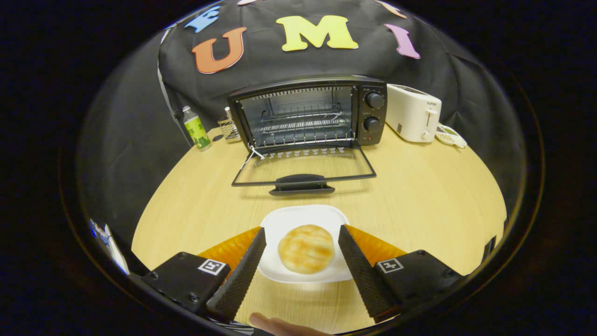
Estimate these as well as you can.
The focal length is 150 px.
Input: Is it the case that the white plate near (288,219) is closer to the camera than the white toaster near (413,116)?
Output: yes
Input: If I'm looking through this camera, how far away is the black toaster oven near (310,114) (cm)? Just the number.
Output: 45.5
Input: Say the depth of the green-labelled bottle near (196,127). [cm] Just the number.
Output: 40.9
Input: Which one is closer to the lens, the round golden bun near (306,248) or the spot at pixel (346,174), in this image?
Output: round golden bun near (306,248)
